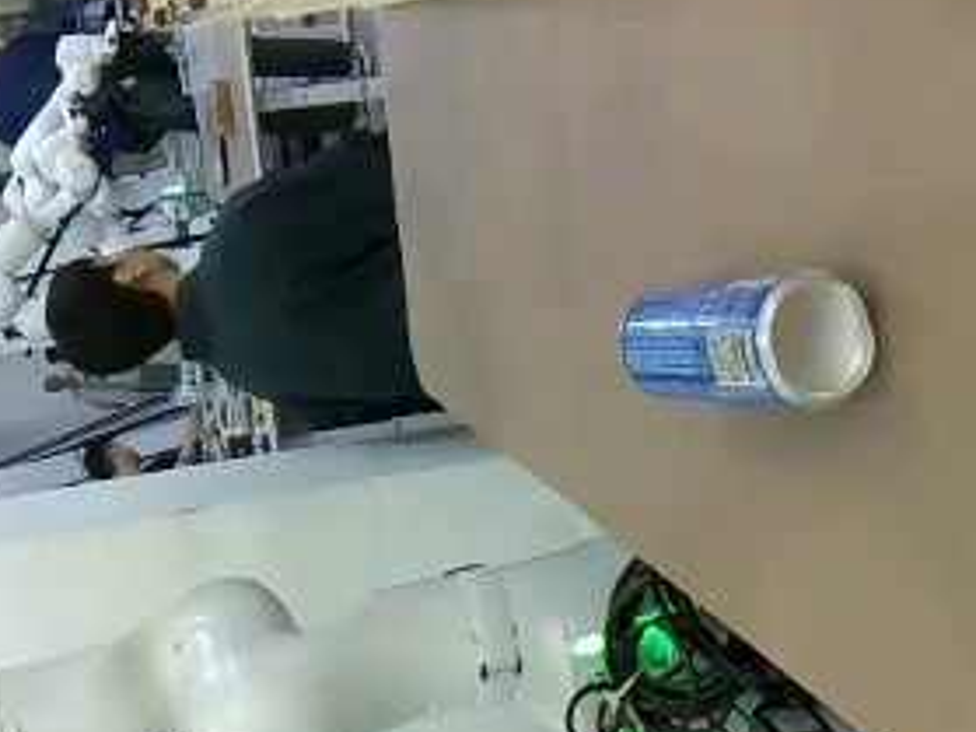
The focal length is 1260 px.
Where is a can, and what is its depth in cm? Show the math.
Pixel: (788, 337)
Edges: (746, 281), (746, 401)
Size in pixels = 401 - 281 = 120 px
Real size ≈ 4.6 cm
Distance from the camera = focal length * real size / size in pixels = 1260 * 4.6 / 120 = 48.3 cm
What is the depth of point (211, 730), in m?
0.935
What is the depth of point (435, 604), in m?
0.995
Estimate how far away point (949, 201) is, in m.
0.391
